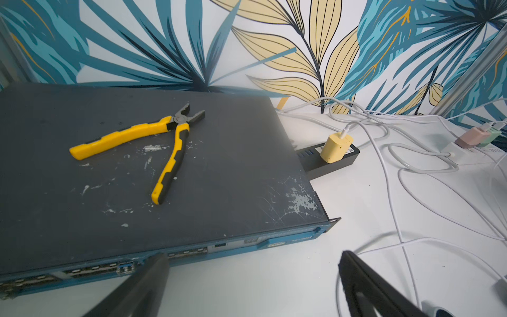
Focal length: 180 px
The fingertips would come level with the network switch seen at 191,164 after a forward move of 0.150m.
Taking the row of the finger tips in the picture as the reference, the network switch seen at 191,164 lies above it.
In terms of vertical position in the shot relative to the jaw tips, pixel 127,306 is further down.
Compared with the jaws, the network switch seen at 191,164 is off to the left.
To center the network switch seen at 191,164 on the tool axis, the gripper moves 0.084m left and 0.029m down.
